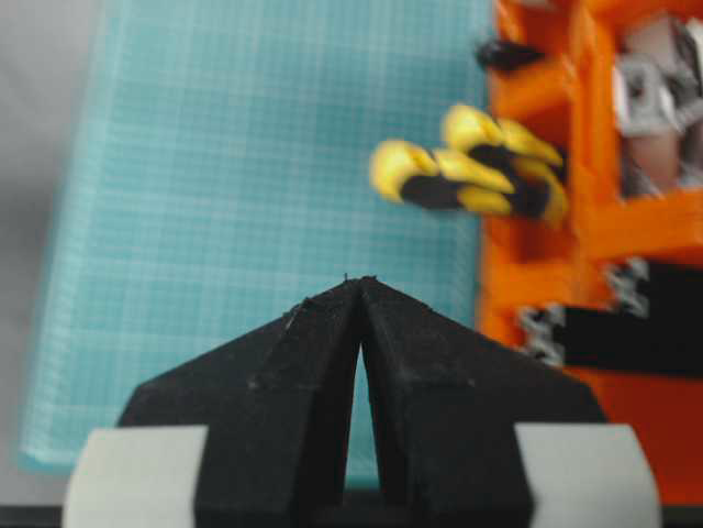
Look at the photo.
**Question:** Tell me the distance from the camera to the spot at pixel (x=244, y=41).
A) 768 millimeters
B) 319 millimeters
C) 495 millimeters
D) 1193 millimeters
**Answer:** C)

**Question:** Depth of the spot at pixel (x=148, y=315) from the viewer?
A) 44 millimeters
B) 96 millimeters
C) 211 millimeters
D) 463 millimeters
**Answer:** D)

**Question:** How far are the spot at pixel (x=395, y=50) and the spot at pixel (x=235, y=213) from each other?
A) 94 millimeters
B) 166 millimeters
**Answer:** B)

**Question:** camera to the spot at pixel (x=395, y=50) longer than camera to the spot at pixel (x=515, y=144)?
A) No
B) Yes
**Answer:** B)

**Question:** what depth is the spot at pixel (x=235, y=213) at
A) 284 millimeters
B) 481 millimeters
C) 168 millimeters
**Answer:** B)

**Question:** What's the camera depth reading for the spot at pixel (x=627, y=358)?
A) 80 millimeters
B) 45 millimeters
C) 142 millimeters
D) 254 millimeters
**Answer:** D)

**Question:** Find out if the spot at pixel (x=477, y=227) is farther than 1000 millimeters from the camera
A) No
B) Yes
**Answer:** A)

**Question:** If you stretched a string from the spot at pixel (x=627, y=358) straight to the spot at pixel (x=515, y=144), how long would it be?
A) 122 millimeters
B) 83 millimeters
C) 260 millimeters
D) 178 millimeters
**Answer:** A)

